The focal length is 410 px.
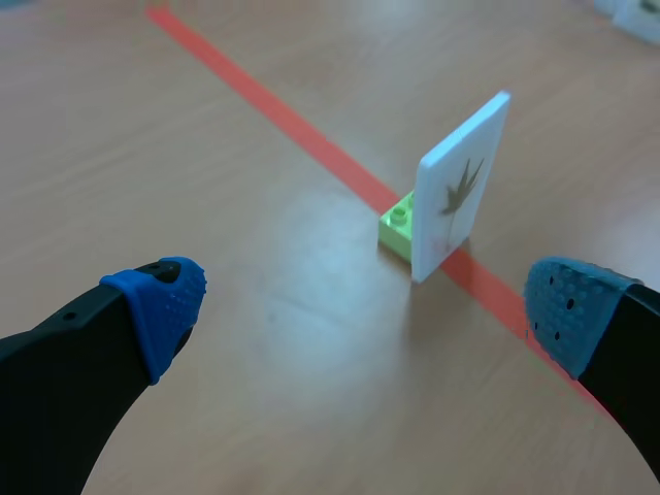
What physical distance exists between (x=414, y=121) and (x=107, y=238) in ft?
0.735

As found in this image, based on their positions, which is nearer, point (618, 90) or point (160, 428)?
point (160, 428)

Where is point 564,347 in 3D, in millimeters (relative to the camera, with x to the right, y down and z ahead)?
(55, 22, 95)

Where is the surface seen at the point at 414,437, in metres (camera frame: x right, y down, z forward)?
(0.037, 0.084, 0.185)

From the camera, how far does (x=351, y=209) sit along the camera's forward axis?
10.08 inches

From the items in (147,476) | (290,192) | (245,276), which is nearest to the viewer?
(147,476)

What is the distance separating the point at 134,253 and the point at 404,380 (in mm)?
171

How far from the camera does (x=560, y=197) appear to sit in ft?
0.850

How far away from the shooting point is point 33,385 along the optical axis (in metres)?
0.061

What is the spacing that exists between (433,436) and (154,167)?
0.242 meters

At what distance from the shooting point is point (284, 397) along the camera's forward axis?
0.195 meters

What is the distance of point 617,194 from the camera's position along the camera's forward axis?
0.853ft

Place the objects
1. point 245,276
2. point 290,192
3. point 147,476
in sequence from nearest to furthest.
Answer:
point 147,476
point 245,276
point 290,192

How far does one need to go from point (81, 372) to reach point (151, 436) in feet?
0.452

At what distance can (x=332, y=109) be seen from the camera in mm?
308

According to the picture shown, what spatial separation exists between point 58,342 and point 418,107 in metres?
0.294

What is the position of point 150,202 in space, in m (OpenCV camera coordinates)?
(-0.119, -0.034, 0.262)

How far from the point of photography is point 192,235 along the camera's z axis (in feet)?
0.812

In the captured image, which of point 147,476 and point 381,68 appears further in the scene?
point 381,68

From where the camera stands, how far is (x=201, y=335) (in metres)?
0.213

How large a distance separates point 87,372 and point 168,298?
2.4 cm

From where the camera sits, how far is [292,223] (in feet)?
0.824

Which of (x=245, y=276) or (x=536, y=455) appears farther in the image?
(x=245, y=276)
